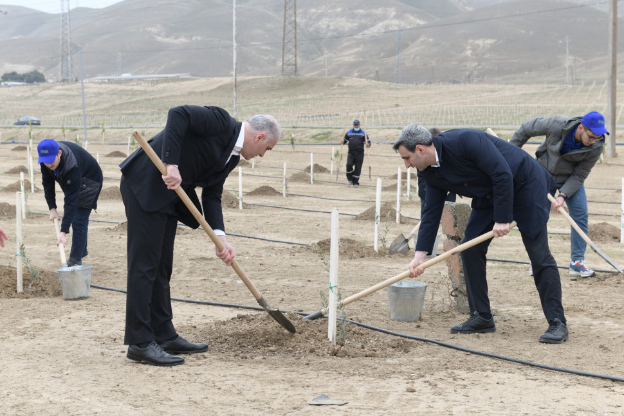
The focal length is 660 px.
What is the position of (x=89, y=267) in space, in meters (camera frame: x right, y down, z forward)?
(-2.13, 0.57, 6.33)

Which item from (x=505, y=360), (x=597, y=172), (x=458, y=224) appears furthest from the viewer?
(x=597, y=172)

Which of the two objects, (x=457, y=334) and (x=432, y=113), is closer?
(x=457, y=334)

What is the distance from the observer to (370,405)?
144 inches

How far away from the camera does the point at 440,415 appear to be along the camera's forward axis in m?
3.53

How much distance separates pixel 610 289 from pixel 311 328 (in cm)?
334

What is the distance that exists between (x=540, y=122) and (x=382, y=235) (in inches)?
149

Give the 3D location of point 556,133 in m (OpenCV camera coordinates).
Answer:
(2.41, -0.74, 6.50)

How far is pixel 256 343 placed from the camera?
4.85 m

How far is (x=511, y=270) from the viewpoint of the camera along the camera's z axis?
767 centimetres

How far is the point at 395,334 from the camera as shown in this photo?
16.4 feet

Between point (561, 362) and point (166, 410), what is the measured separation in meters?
2.66

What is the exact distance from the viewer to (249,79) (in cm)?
6956

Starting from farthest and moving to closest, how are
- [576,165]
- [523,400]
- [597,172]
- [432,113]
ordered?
[432,113] > [597,172] > [576,165] > [523,400]

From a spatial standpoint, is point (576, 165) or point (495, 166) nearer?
point (495, 166)

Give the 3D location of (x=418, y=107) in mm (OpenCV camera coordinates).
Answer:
(7903, -7497, 48969)

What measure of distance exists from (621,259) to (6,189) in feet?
44.5

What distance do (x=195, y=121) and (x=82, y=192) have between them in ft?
12.3

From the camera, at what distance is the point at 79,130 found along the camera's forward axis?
136 feet

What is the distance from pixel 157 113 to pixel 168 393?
56070mm

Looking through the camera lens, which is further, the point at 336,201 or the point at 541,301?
the point at 336,201

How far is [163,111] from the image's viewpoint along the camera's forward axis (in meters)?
59.1

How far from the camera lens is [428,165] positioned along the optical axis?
186 inches
